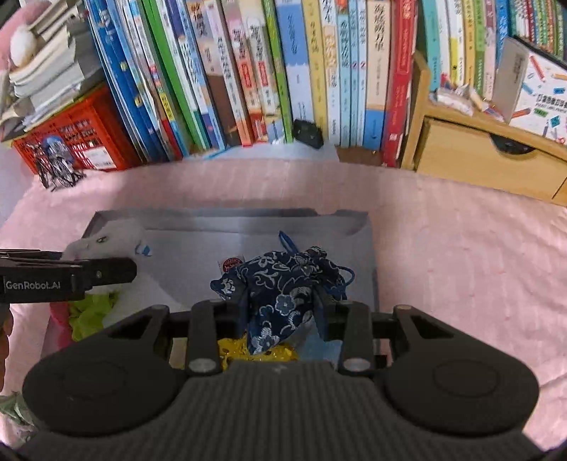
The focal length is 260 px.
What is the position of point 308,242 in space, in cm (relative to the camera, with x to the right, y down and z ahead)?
(2.4, 1.4, 23.2)

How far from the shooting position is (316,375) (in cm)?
5.3

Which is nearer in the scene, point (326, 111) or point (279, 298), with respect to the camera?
point (279, 298)

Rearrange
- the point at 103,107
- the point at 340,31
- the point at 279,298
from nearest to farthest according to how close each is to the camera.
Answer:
the point at 279,298
the point at 340,31
the point at 103,107

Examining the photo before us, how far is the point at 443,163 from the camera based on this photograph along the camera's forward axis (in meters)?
0.244

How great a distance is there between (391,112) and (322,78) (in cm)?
8.6

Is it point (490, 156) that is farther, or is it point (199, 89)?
point (199, 89)

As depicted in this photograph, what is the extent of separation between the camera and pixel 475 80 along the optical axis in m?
0.213

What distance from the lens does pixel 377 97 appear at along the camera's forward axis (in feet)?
0.841

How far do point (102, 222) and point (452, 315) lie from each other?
0.373 meters

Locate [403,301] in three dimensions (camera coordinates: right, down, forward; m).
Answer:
(0.102, 0.063, 0.197)

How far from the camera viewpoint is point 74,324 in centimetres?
16.5

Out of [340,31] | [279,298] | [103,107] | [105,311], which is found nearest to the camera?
[279,298]

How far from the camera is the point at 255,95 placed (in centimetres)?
28.7

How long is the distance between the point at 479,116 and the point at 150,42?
1.190ft

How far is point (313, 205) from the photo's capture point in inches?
10.47

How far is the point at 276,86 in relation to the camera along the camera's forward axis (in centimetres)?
27.5

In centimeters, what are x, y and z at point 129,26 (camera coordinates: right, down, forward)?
(-16.5, -21.6, 18.8)

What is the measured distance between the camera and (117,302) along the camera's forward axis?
17.4 centimetres

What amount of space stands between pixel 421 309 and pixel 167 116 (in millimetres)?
354

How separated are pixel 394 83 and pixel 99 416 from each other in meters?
0.297

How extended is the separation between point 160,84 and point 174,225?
0.172m

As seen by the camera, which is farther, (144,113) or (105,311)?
(144,113)
